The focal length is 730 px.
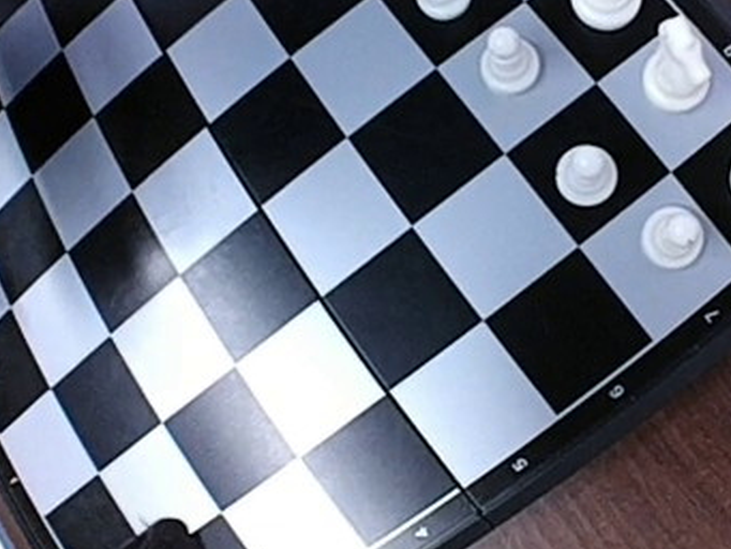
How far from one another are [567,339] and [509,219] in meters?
0.035

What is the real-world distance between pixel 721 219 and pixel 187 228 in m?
0.151

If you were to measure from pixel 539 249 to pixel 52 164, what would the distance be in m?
0.161

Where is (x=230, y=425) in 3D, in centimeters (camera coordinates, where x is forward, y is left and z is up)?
(20.7, 4.0, -4.4)

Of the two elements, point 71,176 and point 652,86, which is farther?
point 71,176

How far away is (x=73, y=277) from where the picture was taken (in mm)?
225

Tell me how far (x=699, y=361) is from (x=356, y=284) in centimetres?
9.3

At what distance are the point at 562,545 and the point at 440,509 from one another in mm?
39

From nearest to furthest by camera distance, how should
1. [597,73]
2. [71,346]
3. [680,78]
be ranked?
[680,78], [597,73], [71,346]

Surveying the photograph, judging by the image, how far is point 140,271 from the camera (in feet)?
0.713

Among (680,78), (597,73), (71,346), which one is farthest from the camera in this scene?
(71,346)

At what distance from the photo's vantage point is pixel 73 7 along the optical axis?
0.234 metres

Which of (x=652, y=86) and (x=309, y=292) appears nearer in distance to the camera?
(x=652, y=86)

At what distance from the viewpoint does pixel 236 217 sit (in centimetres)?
20.9

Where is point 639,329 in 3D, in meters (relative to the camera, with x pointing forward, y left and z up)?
(0.177, -0.070, -0.015)

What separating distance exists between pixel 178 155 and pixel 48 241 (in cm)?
5.7

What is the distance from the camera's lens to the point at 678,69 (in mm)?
159

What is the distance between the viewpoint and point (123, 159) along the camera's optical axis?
0.728 ft

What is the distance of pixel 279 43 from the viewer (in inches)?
8.24

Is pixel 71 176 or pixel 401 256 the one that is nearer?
pixel 401 256

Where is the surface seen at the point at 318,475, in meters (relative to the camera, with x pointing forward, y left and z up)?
(0.199, 0.014, -0.056)

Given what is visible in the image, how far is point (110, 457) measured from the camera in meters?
0.218

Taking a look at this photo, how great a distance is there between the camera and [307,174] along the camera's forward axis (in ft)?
0.669
